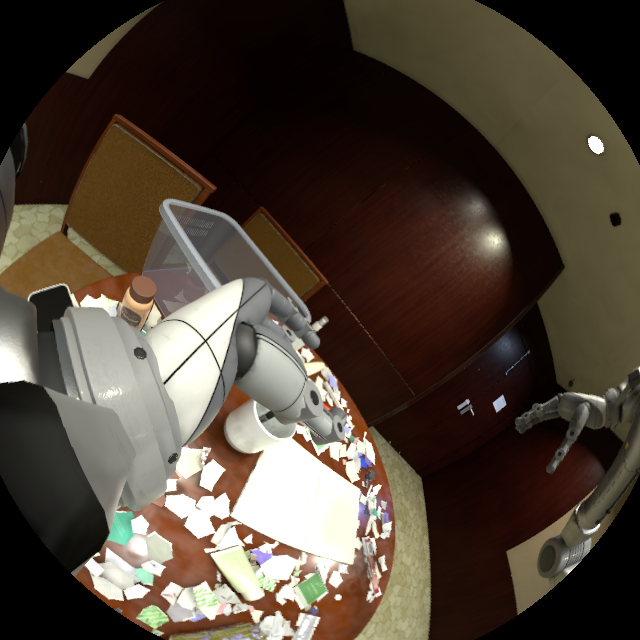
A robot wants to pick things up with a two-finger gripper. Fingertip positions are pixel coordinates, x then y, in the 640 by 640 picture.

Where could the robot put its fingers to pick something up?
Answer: [[217, 580], [255, 564]]

